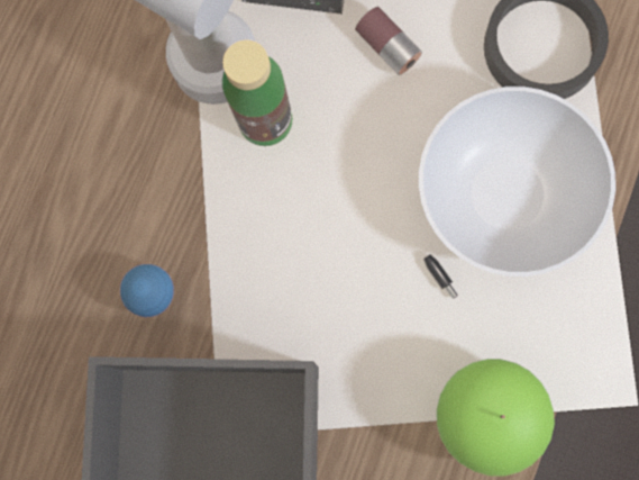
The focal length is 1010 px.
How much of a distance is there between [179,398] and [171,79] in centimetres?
25.1

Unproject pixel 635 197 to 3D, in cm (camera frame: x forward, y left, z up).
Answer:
(146.6, -45.4, 6.1)

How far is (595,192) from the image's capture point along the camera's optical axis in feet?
2.441

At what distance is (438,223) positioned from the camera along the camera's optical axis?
2.441ft

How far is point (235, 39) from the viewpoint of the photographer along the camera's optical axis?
0.770 meters

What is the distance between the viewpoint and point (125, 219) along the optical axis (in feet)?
2.581

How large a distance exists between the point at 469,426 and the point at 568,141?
9.04 inches

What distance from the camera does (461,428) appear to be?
0.683m

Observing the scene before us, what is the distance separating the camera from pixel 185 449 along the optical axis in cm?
75.1

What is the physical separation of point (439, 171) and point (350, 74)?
0.357 ft

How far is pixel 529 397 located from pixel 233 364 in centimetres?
20.0

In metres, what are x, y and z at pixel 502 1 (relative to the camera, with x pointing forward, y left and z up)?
(0.778, -0.140, 0.182)

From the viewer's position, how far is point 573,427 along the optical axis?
4.642 ft

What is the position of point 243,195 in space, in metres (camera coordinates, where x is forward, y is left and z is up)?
(0.785, 0.059, 0.035)

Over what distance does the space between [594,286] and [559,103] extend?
139 mm

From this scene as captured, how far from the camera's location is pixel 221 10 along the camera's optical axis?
66.1cm

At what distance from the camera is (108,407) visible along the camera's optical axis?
720mm
